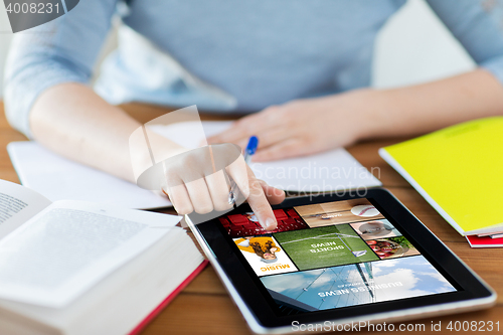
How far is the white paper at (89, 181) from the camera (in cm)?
138.0
